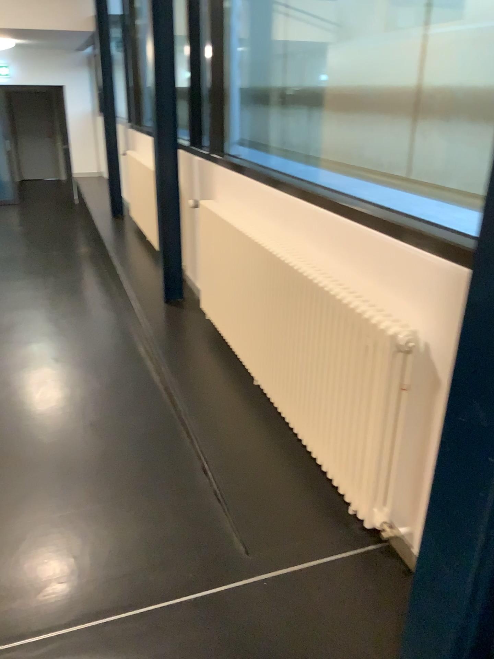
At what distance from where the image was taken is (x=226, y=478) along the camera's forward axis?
229cm

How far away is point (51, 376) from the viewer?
3.37m

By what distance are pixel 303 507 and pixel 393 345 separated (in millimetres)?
826

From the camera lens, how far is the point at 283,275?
7.74ft

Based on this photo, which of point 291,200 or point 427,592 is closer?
point 427,592

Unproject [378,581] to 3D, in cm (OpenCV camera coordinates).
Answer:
(43, 85, 179)

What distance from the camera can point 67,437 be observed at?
2678 mm

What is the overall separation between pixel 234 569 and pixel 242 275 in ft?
4.90

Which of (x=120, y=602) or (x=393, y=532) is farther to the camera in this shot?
(x=393, y=532)

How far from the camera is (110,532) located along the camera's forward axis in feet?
6.61

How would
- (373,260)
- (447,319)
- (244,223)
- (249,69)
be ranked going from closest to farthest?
(447,319) < (373,260) < (244,223) < (249,69)

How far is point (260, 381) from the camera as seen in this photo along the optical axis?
9.15ft

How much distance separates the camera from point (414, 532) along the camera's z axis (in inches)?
73.5

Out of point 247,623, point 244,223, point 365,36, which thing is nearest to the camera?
point 247,623

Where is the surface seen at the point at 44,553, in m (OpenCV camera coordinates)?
(-0.71, 0.81, 1.92)

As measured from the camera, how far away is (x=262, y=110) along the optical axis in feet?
10.7

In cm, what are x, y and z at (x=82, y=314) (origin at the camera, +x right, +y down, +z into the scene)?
(-134, -7, 448)

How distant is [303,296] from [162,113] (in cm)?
223

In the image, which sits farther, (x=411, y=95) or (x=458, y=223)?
(x=411, y=95)

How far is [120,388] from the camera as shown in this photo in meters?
3.20

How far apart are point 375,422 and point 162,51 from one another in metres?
2.97

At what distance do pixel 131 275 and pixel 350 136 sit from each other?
9.60 ft

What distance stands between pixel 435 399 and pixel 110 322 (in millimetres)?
3123
